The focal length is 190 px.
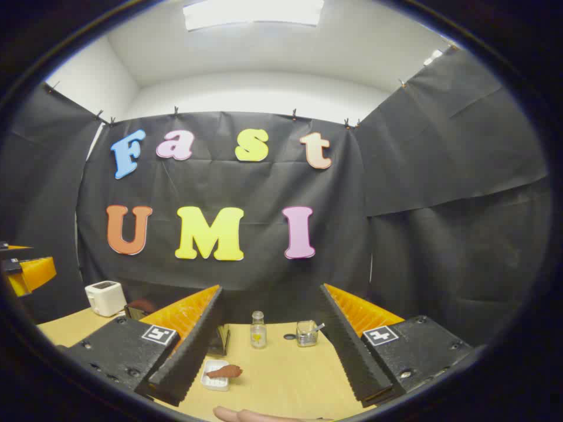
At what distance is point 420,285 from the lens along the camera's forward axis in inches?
22.67

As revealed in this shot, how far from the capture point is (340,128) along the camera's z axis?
1.166 m

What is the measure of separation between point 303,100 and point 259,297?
1.666 meters

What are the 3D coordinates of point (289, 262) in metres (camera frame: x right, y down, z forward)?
(0.043, 0.295, 0.923)

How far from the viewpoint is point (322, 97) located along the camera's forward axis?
56.10 inches

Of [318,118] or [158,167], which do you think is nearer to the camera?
[158,167]

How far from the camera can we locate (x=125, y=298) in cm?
65.1

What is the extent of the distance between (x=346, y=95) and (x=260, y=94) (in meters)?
0.910

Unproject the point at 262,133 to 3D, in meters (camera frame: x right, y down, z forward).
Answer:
(-0.113, -0.553, 1.085)

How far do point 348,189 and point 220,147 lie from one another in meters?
0.799

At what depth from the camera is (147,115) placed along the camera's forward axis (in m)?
0.912

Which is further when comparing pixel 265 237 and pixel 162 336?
pixel 265 237

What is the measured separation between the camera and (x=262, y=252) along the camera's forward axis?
0.915 metres

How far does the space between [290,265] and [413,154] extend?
2.831 ft

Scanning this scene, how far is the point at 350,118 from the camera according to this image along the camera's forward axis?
1.266m

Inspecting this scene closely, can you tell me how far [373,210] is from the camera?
942 mm

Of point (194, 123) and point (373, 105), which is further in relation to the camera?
point (373, 105)

